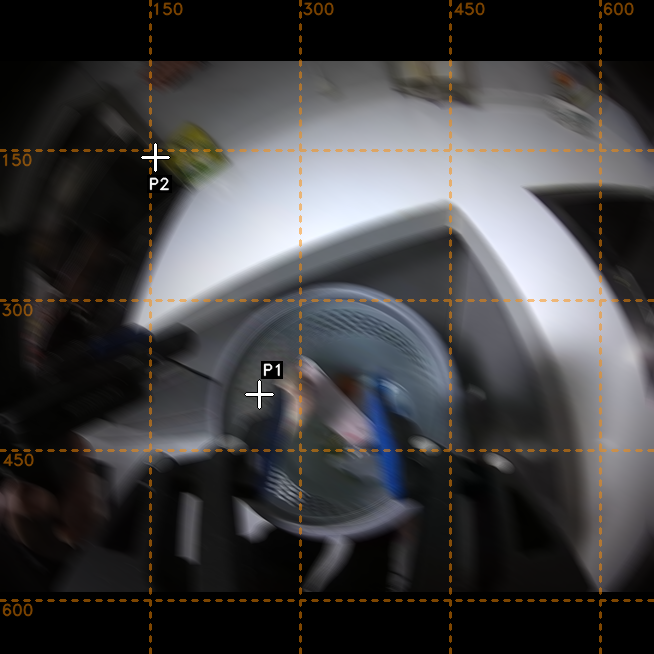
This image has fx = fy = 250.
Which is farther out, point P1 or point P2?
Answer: Point P2, by depth.
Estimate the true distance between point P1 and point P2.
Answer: 69.8 centimeters
